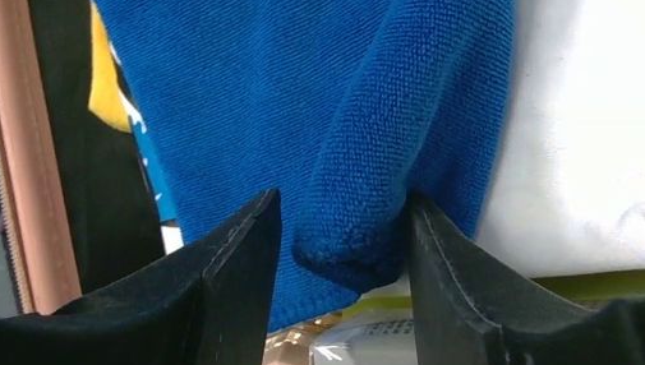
ok so the spot at pixel column 187, row 63 and the spot at pixel column 562, row 119, which one is further away from the camera in this shot
Answer: the spot at pixel column 187, row 63
How far does the spot at pixel column 434, row 69 lie from the point of view of this shot? Use millimetres.
Answer: approximately 118 millimeters
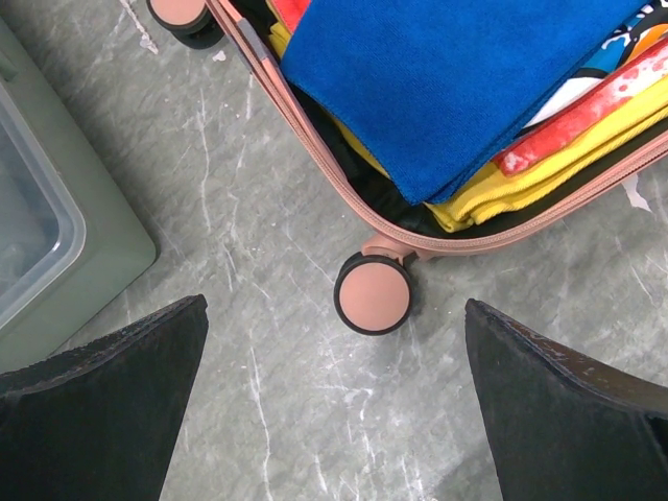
ok so the spot at pixel column 325, row 80 and the spot at pixel column 170, row 211, which one is further away from the camera in this shot
Answer: the spot at pixel column 170, row 211
How far does the spot at pixel column 294, row 291 lie from the point of view of this shot? Use millimetres.
Answer: approximately 368 millimeters
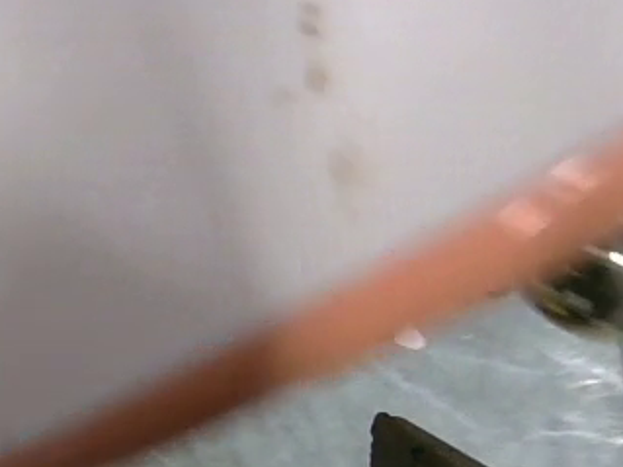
How far does the spot at pixel column 483, row 321 lie from the point of view of this shot? Use millimetres.
Answer: approximately 320 millimeters
